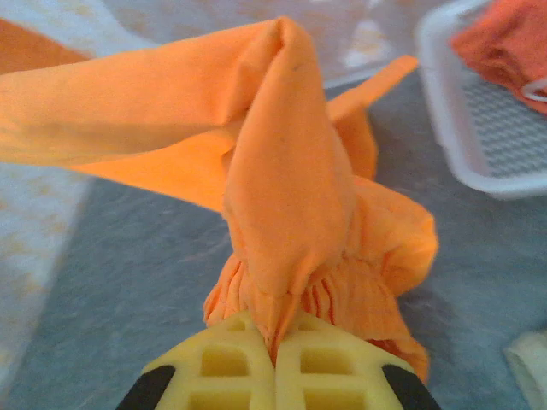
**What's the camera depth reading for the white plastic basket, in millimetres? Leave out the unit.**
406

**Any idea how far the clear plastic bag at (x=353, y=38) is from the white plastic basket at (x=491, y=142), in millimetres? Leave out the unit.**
277

